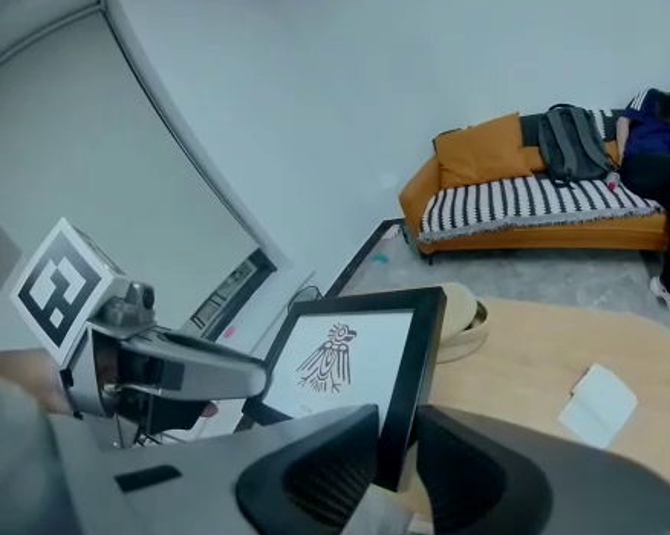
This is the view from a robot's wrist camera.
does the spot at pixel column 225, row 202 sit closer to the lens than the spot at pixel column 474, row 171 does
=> no
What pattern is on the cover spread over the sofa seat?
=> Black and white stripes
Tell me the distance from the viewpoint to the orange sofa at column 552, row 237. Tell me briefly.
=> Around 0.70 m.
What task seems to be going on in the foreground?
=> A framed picture seems to be being handled with grippers above a table.
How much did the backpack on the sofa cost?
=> The photo can't tell us what the backpack cost.
